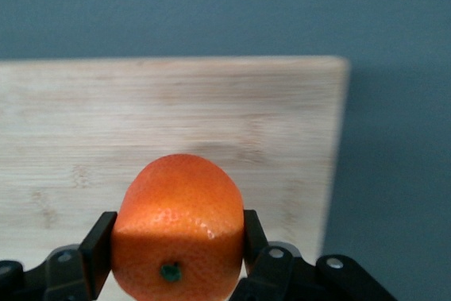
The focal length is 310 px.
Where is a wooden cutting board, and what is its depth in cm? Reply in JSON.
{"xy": [48, 140], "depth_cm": 21.7}
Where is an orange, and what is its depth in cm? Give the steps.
Position in the image: (176, 239)
Edges: (112, 231), (243, 231)
Size in pixels = 243 - 112 = 131 px
Physical size ≈ 5.8 cm
Depth = focal length · physical size / size in pixels = 310 · 5.8 / 131 = 13.7 cm
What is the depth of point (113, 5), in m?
0.193
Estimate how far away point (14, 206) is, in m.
0.238
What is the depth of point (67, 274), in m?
0.102
